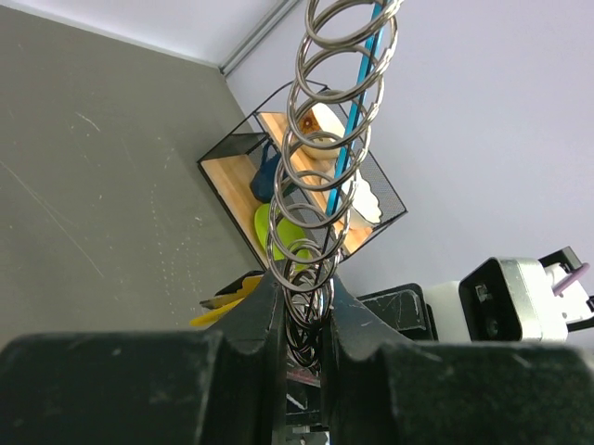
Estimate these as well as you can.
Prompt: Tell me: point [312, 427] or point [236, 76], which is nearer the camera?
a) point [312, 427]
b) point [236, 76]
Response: a

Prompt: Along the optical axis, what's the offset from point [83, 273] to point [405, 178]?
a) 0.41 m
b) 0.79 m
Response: a

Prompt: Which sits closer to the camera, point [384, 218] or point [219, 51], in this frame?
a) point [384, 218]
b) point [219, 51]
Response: a

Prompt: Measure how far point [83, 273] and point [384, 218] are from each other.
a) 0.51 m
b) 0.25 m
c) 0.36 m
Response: a

